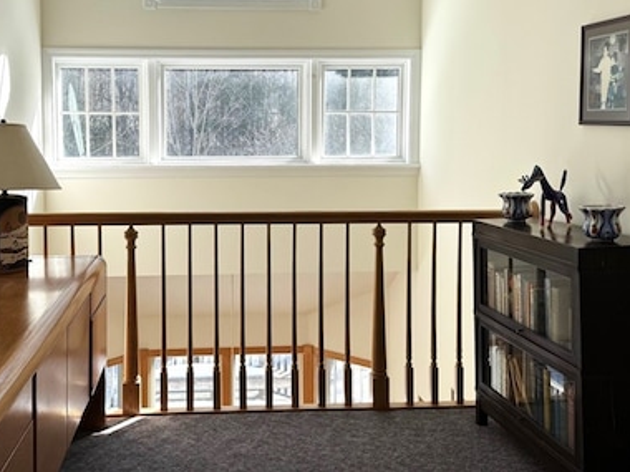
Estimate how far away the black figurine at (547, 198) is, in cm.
272.4
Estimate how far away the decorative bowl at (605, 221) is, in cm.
227.5
